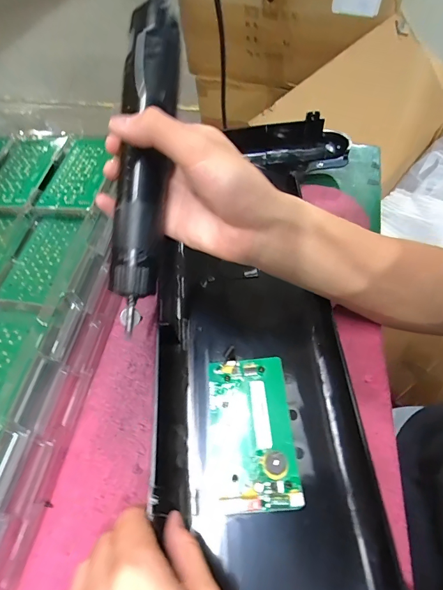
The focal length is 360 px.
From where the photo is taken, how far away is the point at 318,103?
1.124 metres

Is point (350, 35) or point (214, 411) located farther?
point (350, 35)

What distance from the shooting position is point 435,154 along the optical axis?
2.742 ft

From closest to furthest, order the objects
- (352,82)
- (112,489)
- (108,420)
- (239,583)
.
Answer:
(239,583)
(112,489)
(108,420)
(352,82)

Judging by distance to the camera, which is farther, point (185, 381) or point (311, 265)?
point (185, 381)

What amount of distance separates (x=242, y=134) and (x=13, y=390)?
13.60 inches

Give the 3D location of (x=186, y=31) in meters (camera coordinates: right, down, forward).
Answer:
(-0.091, -0.681, 0.924)

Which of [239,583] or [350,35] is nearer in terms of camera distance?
[239,583]

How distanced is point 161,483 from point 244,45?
3.445 feet

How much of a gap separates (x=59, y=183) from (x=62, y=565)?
32.4 centimetres

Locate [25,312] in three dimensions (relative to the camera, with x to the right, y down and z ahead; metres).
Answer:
(-0.164, 0.015, 0.302)

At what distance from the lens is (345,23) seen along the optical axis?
78.3 centimetres

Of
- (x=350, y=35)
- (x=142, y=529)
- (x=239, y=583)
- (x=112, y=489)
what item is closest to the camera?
(x=142, y=529)

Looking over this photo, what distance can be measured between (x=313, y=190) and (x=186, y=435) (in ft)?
0.953

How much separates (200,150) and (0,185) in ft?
0.893

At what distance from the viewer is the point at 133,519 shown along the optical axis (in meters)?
0.200

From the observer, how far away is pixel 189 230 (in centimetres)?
25.4

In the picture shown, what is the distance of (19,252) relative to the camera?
1.109ft

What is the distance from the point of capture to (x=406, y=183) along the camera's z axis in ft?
2.713

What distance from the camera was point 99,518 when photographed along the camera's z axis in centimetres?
25.2

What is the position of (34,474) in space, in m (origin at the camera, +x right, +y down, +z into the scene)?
(-0.131, 0.126, 0.254)

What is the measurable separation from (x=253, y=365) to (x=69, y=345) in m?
0.152

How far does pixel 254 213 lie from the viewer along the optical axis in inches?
8.85
